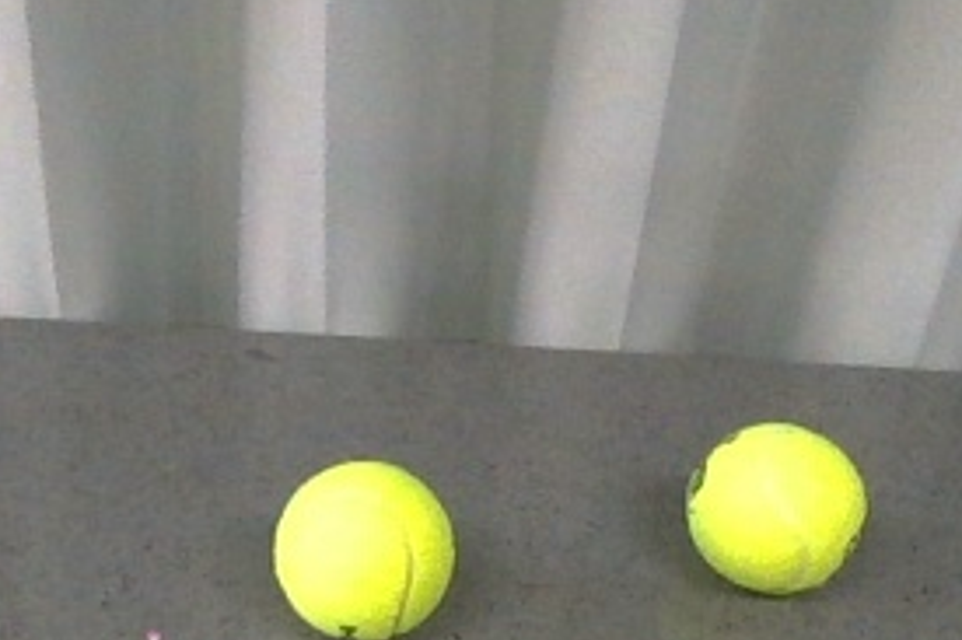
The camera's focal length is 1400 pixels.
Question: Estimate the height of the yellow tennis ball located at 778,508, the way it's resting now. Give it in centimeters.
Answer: around 6.1 centimetres

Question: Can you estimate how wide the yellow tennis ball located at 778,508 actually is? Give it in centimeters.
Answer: around 6.6 centimetres

